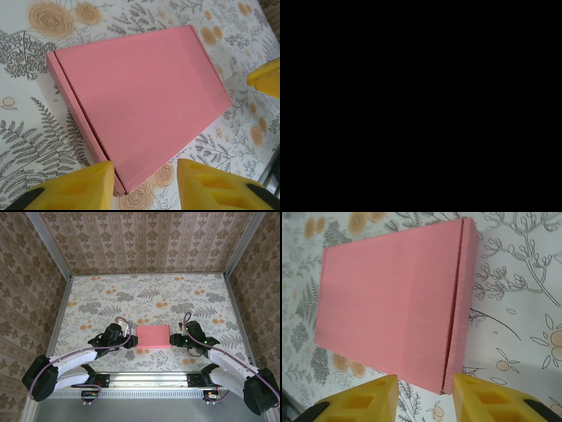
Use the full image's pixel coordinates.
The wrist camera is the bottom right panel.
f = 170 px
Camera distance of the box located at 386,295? 6.3 inches.
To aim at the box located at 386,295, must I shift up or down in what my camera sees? Up.
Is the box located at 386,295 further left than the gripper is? Yes.
